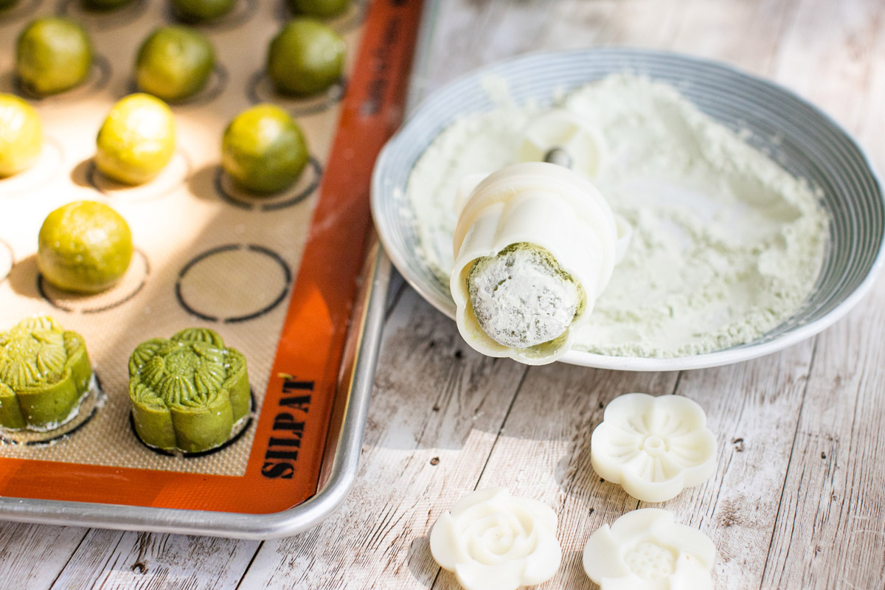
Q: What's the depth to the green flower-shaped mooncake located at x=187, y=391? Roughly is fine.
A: Approx. 40 centimetres
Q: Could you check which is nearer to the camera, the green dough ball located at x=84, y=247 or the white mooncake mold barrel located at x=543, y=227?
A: The white mooncake mold barrel
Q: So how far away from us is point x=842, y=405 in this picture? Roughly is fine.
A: Approx. 44 centimetres
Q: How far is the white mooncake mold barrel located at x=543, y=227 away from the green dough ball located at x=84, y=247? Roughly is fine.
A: Approx. 18 centimetres
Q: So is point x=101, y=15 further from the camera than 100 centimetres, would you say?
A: Nope
